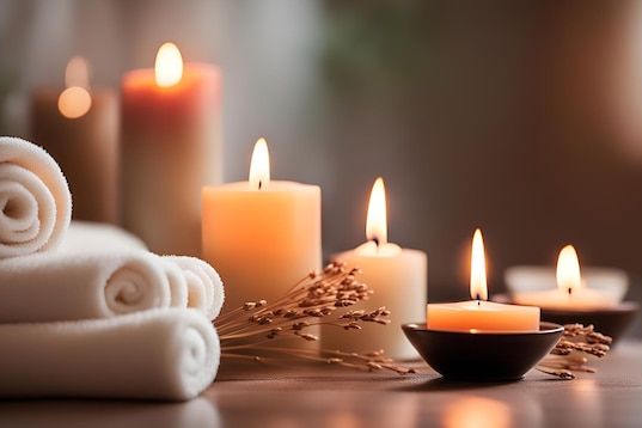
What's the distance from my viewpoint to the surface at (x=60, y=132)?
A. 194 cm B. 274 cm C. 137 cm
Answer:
C.
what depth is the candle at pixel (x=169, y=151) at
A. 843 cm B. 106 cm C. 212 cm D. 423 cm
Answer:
B.
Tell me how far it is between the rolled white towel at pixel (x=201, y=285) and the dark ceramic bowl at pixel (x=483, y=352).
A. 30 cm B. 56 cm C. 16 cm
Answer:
C.
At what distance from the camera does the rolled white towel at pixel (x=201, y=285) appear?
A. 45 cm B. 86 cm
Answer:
B.
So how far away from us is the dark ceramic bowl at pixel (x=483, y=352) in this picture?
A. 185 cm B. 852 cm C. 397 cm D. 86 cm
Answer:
D.
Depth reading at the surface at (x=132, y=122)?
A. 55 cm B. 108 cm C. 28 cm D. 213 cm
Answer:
B.
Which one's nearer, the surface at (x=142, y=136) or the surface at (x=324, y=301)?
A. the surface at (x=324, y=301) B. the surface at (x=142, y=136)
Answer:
A.
